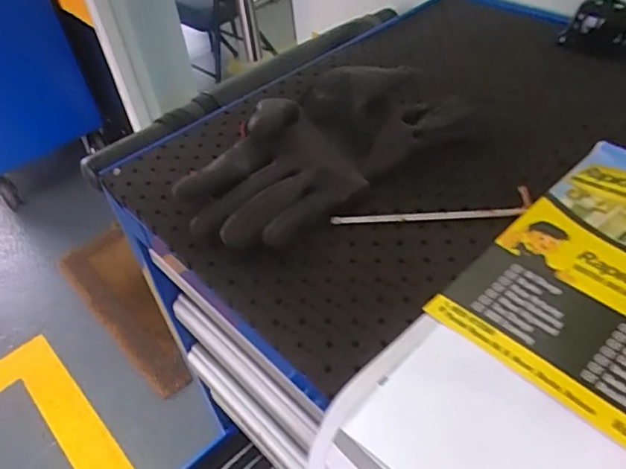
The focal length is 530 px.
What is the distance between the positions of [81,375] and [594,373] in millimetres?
1451

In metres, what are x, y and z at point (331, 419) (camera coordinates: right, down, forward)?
(0.009, 0.094, 0.272)

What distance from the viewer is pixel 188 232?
36.0 centimetres

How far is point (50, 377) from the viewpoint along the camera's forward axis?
145.4cm

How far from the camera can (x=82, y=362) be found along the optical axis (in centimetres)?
147.3

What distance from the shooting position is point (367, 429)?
0.261 metres

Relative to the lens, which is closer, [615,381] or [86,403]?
[615,381]

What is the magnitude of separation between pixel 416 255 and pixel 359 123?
0.378 feet

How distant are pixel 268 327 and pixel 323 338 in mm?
33

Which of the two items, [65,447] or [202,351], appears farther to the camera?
[65,447]

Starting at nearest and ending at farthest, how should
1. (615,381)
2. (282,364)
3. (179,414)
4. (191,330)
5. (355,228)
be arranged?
(615,381) → (282,364) → (355,228) → (191,330) → (179,414)

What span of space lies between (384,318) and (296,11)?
821mm

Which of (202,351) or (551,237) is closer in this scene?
(551,237)

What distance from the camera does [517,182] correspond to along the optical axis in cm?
36.9

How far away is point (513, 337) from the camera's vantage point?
11.26 inches

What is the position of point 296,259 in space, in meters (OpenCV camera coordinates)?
(-0.011, 0.016, 0.344)

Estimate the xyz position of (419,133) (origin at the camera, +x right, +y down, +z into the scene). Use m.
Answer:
(0.078, -0.074, 0.391)

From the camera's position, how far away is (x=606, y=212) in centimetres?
34.8

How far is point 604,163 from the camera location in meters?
0.379

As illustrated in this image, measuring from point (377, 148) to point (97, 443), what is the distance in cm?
124.3

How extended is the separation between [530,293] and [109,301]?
142.9 centimetres

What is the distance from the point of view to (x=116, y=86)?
1730 mm

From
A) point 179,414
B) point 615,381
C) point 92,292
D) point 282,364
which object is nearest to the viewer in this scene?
point 615,381
